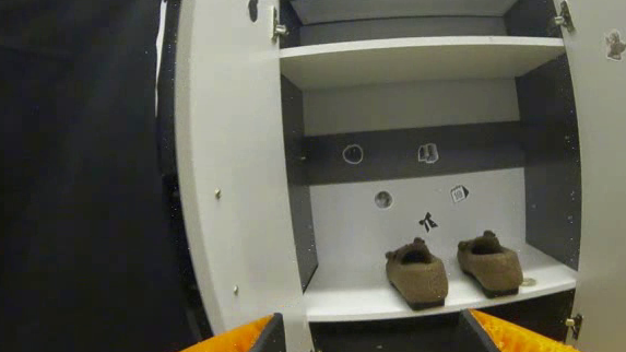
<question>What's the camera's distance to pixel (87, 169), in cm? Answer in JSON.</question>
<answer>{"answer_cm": 86.3}</answer>
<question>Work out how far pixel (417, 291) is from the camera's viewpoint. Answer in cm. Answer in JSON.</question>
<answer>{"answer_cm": 48.7}</answer>
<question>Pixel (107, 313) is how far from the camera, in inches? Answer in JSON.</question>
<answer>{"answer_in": 33.5}</answer>
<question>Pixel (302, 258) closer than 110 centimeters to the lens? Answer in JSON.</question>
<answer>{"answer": true}</answer>
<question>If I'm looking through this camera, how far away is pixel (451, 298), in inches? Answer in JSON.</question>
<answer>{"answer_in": 19.5}</answer>
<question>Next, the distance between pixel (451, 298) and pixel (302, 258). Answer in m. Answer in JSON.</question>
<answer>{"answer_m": 0.266}</answer>
